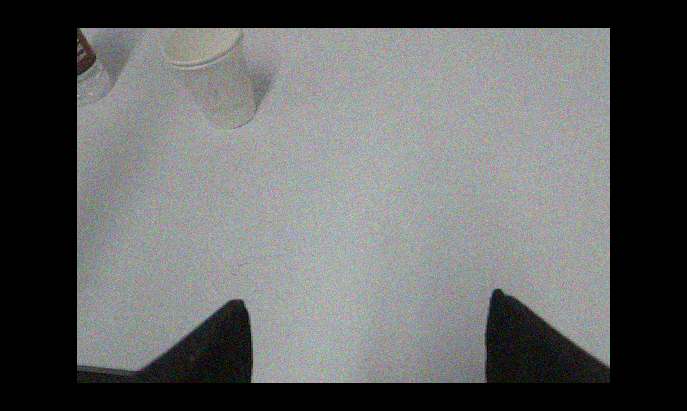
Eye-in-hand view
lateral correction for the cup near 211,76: left
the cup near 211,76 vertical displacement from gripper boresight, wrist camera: 1.2 inches up
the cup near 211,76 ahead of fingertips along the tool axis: 13.3 inches
